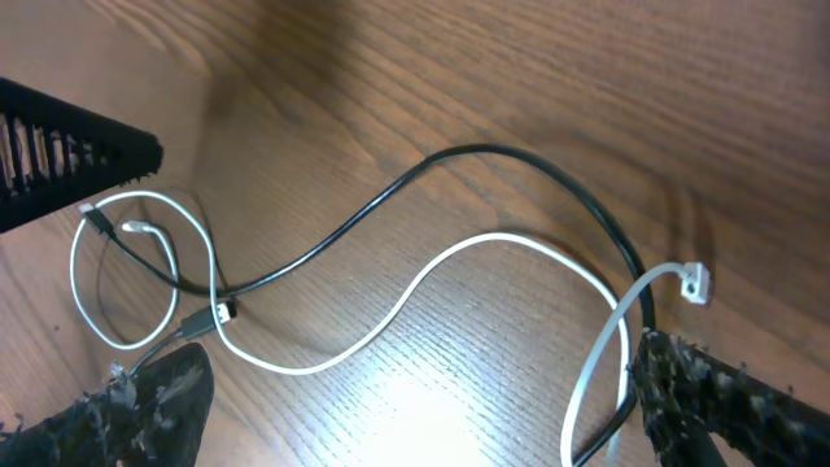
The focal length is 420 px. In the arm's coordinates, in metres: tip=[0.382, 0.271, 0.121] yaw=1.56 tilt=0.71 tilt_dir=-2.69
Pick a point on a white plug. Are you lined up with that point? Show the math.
White plug: pixel (695, 286)
Spot straight below the gripper: (503, 347)
Gap right in the image ≈ 0.086 m
Gap up in the image ≈ 0.029 m
Image right, in the arm's axes = (cos(yaw), sin(yaw)) = (cos(1.56), sin(1.56)) = (0.011, 1.000)
Image up, in the arm's axes = (-sin(yaw), cos(yaw)) = (-1.000, 0.011)
Move = gap right × image right + gap up × image up = 0.086 × (0.011, 1.000) + 0.029 × (-1.000, 0.011) = (-0.028, 0.086) m
Goal = tip + move = (0.382, 0.271) + (-0.028, 0.086) = (0.354, 0.357) m
Length of the move = √((-0.028)² + 0.086²) = 0.090 m
Lined up (within 0.02 m)? 0.090 ≥ 0.02, so no
